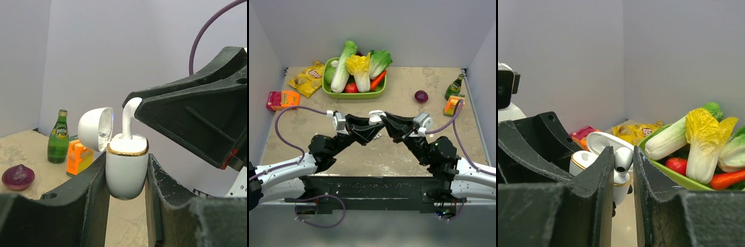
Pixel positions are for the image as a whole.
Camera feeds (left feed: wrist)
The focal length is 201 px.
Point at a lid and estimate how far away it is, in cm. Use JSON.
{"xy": [94, 128], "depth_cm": 12.0}
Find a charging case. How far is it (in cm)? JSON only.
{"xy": [125, 172], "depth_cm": 10.1}
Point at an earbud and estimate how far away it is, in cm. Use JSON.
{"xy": [128, 119], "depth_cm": 12.7}
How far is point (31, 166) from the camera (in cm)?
64.4
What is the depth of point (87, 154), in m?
0.645
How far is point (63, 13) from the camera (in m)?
0.759
